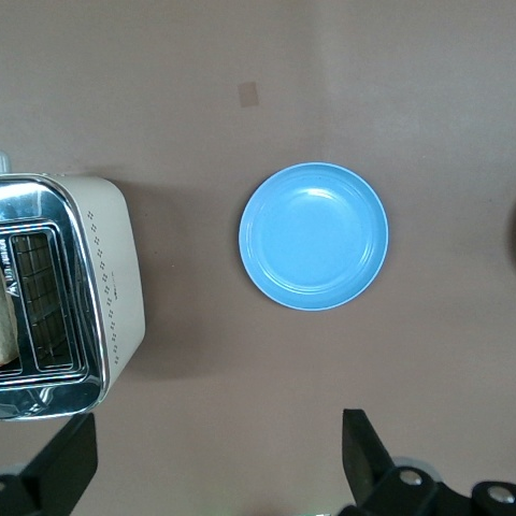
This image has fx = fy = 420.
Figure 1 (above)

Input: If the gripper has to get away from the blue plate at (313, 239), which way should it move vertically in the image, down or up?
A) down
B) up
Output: A
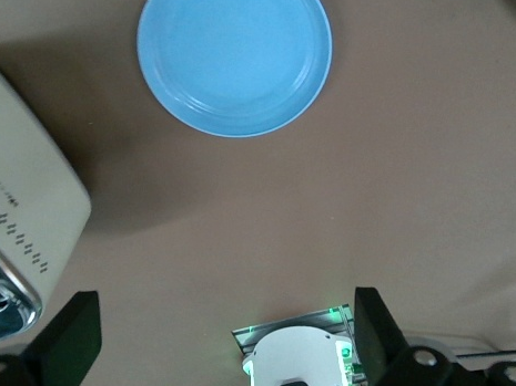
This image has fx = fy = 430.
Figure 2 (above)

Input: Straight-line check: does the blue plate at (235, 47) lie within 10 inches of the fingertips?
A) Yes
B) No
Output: B
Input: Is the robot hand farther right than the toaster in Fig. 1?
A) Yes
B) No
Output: A
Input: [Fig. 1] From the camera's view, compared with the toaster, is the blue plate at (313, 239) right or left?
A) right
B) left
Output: A
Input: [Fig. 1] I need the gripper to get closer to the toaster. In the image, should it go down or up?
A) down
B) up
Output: B
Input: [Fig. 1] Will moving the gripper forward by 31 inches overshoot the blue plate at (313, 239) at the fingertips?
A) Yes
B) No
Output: A
